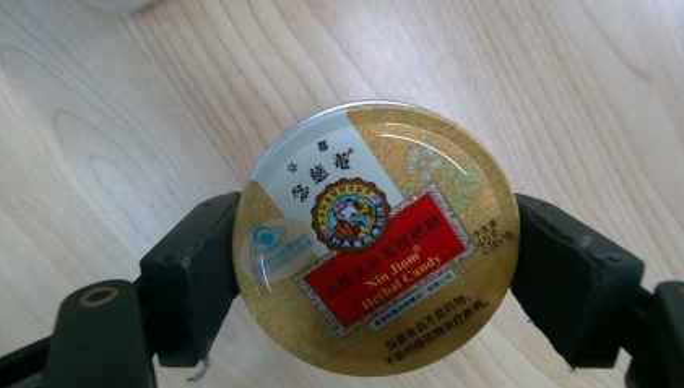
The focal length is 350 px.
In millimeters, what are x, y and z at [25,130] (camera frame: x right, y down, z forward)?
(-131, -26, 145)

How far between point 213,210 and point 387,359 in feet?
0.180

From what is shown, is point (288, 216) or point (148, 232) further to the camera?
point (148, 232)

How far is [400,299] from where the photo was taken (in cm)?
8.1

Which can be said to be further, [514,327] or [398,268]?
[514,327]

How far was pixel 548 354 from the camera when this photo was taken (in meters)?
0.185

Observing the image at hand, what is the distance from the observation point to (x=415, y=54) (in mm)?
149

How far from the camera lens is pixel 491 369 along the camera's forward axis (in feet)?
0.602

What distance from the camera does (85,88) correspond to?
0.143 meters

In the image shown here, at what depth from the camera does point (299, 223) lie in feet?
0.254

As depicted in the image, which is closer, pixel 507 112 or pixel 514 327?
pixel 507 112

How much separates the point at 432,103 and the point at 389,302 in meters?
0.101

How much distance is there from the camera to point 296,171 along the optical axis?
0.075 m

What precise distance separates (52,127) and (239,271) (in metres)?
0.124

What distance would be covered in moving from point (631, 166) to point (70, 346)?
0.214 m

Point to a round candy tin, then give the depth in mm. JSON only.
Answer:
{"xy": [376, 236], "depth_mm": 78}

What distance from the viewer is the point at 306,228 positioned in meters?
0.078

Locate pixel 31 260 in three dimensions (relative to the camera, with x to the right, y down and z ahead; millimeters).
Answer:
(-137, 29, 155)
